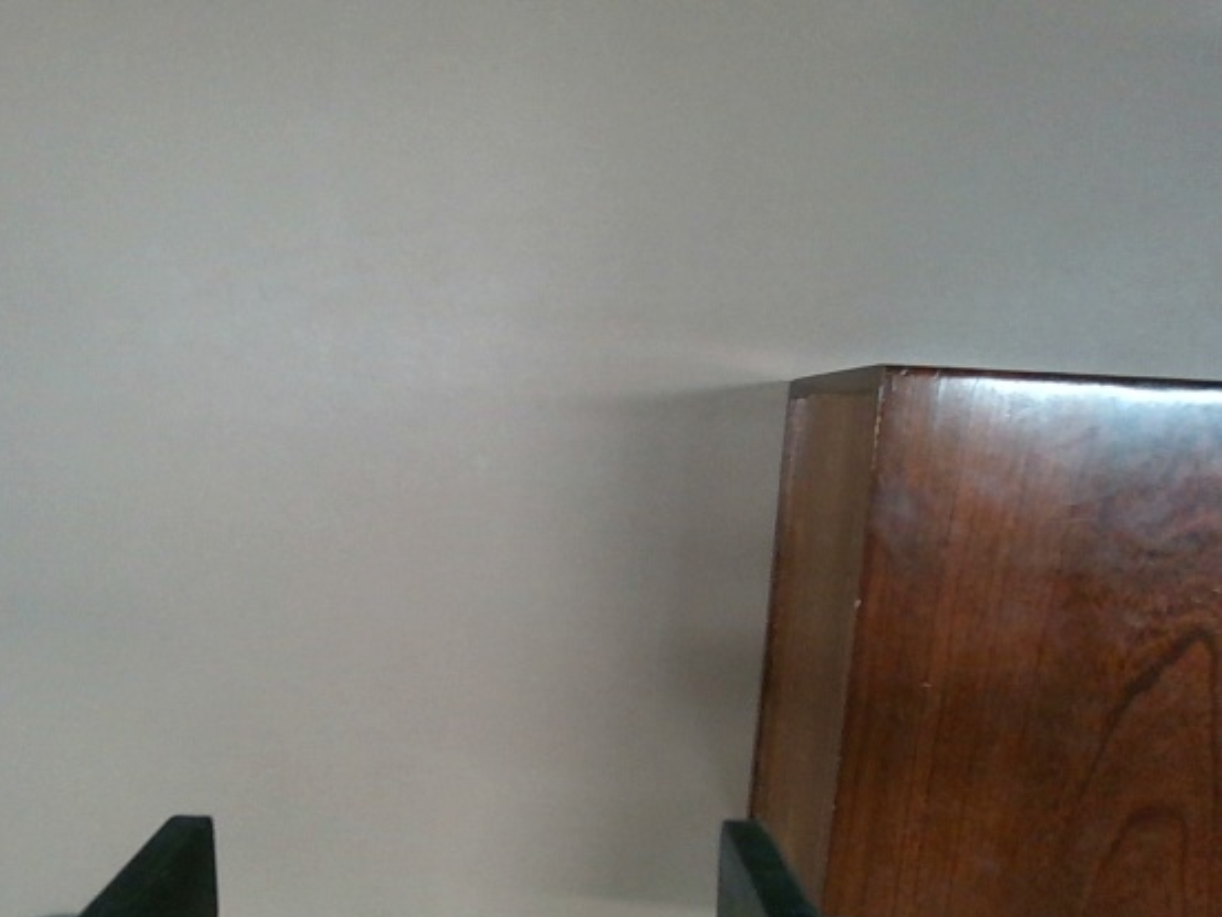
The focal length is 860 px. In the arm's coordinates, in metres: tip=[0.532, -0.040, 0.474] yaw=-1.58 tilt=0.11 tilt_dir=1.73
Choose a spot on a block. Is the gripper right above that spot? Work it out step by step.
Block: pixel (988, 751)
Going straight down, the gripper lands at: (577, 556)
Error right in the image: about 0.209 m
Error up in the image: about -0.072 m
Image right, in the arm's axes = (cos(yaw), sin(yaw)) = (cos(-1.58), sin(-1.58)) = (-0.009, -1.000)
Image up, in the arm's axes = (-sin(yaw), cos(yaw)) = (1.000, -0.009)
Move = error right * image right + error up * image up = 0.209 * (-0.009, -1.000) + (-0.072) * (1.000, -0.009) = (-0.074, -0.208) m
New position = tip + move = (0.532, -0.040) + (-0.074, -0.208) = (0.458, -0.248) m
Length of the move = sqrt((-0.074)^2 + (-0.208)^2) = 0.221 m
Lined up (within 0.02 m)? 0.221 >= 0.02, so no
